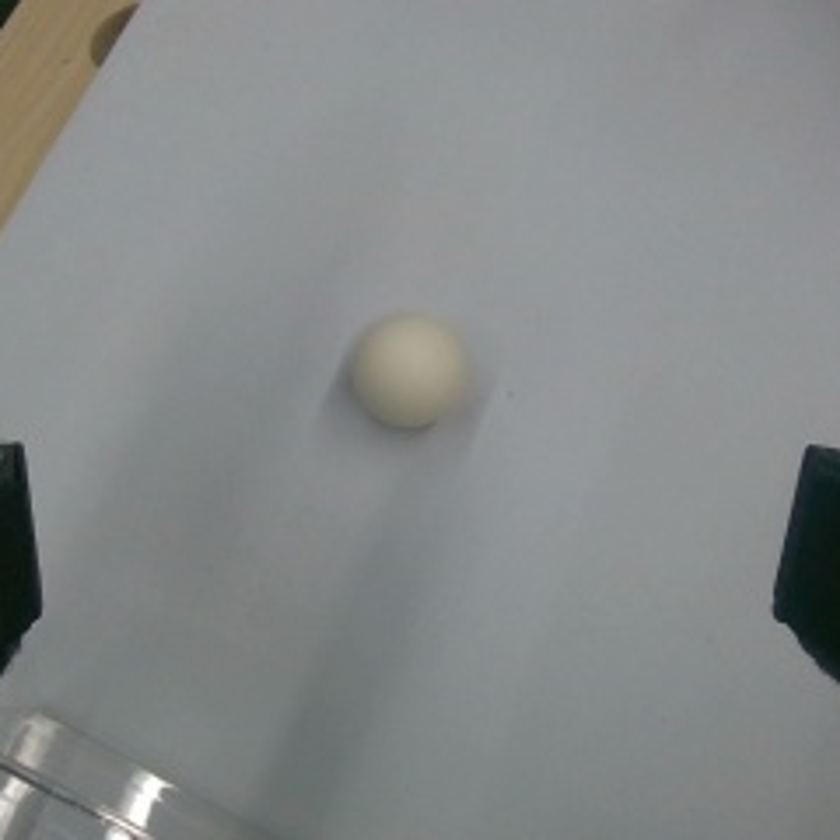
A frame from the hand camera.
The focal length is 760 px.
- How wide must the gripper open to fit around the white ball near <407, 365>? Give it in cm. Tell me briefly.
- 4.0 centimetres, roughly.
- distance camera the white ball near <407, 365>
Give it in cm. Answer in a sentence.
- Its depth is about 25.6 centimetres.
